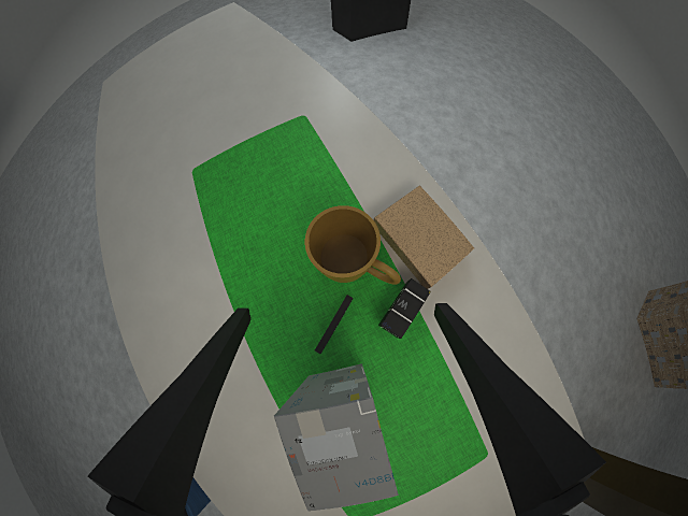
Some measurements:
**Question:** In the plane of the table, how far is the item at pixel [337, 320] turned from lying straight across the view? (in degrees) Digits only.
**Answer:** 60

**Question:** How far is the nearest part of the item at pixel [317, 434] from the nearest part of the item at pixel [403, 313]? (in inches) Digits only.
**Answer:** 2.2

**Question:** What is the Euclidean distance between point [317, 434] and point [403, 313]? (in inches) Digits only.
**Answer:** 7.9

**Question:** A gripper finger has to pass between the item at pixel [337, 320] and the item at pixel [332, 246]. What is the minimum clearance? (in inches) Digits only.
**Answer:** 0.6

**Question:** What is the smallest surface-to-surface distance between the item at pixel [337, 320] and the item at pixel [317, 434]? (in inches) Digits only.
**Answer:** 1.1

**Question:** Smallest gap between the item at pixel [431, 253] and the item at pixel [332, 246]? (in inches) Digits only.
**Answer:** 0.9

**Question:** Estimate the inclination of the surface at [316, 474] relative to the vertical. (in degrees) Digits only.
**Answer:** 90

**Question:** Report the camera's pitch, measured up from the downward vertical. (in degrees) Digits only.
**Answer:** 15

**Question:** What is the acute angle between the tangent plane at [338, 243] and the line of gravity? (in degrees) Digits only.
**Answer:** 89

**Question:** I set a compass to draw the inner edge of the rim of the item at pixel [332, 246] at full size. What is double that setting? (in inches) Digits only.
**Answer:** 3.1

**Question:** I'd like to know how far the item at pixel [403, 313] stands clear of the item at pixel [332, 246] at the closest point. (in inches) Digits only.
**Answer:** 0.5

